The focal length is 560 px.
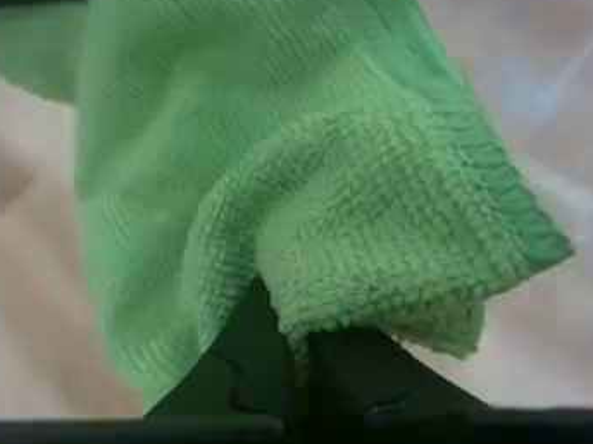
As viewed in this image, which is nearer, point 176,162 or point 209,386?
point 209,386

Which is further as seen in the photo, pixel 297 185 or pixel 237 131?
pixel 237 131

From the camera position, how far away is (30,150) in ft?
1.150

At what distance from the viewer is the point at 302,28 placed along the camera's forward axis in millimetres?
124

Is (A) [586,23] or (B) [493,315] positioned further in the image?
(A) [586,23]

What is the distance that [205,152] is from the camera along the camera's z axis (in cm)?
13.7

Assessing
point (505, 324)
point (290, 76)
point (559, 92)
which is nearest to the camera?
point (290, 76)

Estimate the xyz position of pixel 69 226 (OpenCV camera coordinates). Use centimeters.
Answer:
(-13.4, 0.3, 31.6)

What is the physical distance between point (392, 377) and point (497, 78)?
25.4 centimetres

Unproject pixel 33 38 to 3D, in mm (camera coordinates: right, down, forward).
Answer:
(-79, -55, 157)

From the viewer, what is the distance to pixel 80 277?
0.299 m

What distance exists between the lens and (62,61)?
16.1 centimetres

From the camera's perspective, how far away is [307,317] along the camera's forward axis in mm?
86

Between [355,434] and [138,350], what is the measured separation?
0.093 m

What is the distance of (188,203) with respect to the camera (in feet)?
0.458

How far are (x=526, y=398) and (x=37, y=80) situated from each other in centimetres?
21.2

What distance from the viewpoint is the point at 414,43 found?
0.392ft

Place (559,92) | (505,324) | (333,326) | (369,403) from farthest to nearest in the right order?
(559,92), (505,324), (333,326), (369,403)

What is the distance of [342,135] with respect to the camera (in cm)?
10.1

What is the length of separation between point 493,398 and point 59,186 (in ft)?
0.856

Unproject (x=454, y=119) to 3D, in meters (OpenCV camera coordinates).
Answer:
(0.027, -0.018, 0.100)

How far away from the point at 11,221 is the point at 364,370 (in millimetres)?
318

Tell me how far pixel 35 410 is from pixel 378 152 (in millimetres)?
252
